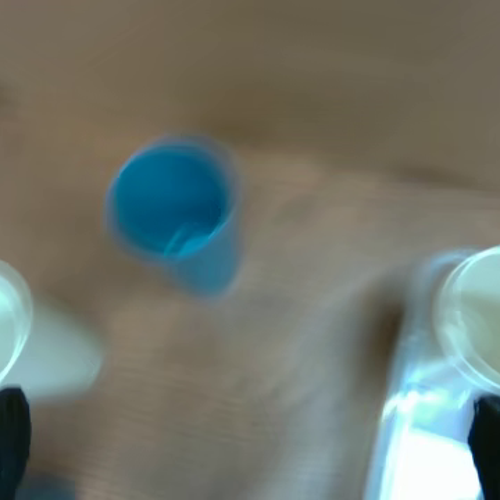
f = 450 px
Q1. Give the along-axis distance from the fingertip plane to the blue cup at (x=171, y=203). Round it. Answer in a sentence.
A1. To be level with the blue cup at (x=171, y=203), the gripper must still advance 0.32 meters.

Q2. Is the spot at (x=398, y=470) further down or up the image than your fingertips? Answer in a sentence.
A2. The spot at (x=398, y=470) is further down in the image.

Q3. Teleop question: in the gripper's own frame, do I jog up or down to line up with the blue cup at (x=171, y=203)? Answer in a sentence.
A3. In the gripper's own frame, the vertical direction toward the blue cup at (x=171, y=203) is down.

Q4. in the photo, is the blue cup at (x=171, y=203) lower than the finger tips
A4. No.

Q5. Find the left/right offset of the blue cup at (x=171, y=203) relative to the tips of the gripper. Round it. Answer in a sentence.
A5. For the fingers to line up with the blue cup at (x=171, y=203), the hand should shift 0.08 meters to the left.

